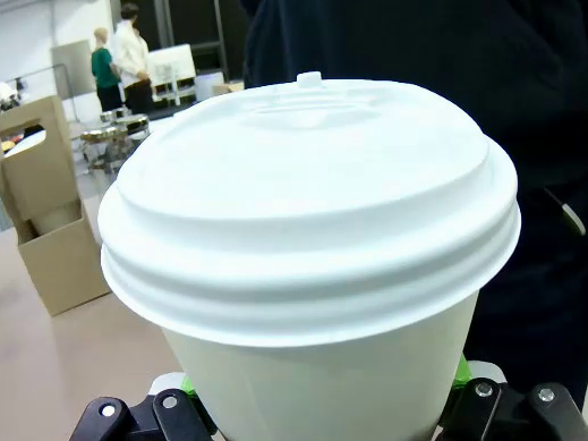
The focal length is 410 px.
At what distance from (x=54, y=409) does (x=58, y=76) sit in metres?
6.197

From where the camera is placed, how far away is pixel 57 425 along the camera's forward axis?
0.256 metres

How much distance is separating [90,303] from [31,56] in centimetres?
607.6

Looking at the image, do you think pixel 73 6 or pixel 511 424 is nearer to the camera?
pixel 511 424

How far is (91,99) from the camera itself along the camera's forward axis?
5.459 m

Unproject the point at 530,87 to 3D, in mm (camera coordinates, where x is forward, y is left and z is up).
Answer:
(231, -155, 88)

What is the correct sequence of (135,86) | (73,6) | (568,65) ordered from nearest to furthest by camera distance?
1. (568,65)
2. (135,86)
3. (73,6)

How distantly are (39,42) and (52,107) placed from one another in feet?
19.567

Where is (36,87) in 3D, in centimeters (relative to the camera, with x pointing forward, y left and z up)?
(491.7, 370.7, 190.9)

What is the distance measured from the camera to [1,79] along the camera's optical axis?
4.535m

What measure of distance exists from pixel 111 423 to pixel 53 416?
261 mm

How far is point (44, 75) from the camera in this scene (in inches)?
194.25

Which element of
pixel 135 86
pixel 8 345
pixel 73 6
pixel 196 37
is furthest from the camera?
pixel 196 37

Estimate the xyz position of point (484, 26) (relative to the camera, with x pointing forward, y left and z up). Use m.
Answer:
(0.231, -0.124, 0.129)

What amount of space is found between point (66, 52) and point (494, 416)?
21.245 ft

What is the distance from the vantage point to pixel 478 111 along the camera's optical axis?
244 millimetres

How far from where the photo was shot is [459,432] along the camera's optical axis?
0.079 m

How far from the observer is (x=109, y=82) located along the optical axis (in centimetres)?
408.2

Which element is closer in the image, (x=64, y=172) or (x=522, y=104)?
(x=522, y=104)

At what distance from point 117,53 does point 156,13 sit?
242.5cm

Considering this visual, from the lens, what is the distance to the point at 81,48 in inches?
202.27

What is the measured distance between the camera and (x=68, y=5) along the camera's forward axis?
479.3 centimetres

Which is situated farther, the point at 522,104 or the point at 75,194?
the point at 75,194
